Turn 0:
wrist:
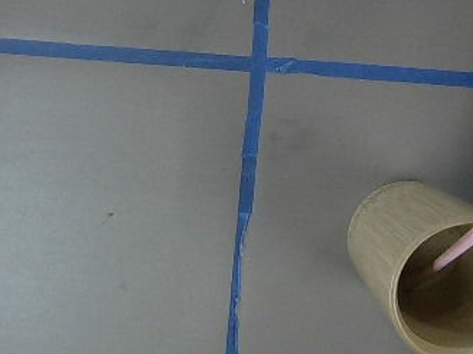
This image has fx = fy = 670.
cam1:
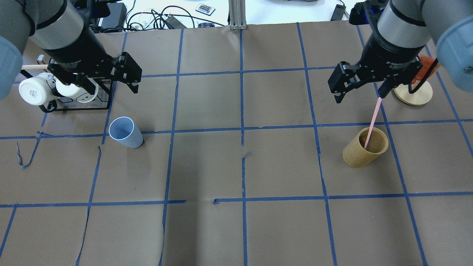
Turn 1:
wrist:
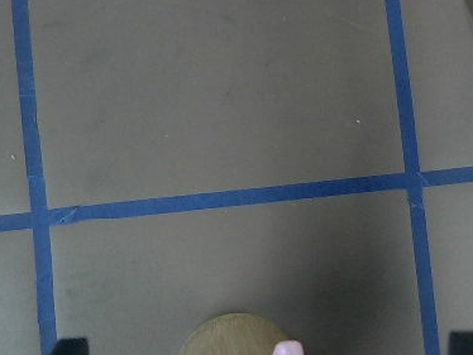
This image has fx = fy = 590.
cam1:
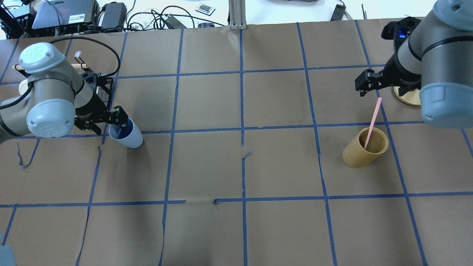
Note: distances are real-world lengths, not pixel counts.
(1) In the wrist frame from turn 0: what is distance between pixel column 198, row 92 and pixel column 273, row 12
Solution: 7.2 centimeters
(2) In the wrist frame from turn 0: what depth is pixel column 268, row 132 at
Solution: 45.8 centimeters
